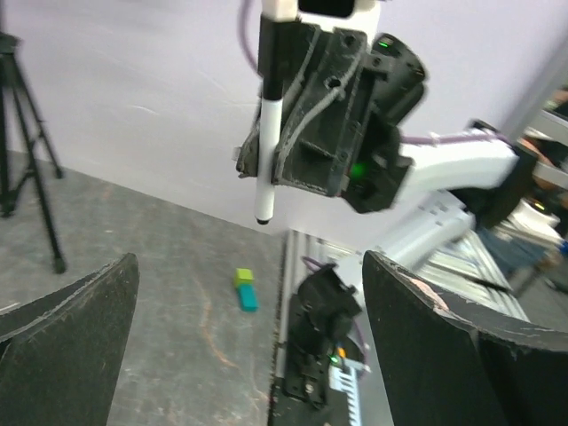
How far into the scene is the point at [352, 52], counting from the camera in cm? 22.8
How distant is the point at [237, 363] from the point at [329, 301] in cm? 16.3
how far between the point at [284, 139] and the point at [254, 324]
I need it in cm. 48.8
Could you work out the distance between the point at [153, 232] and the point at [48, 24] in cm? 42.4
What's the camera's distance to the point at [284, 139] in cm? 18.1
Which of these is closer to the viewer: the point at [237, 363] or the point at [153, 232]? point at [237, 363]
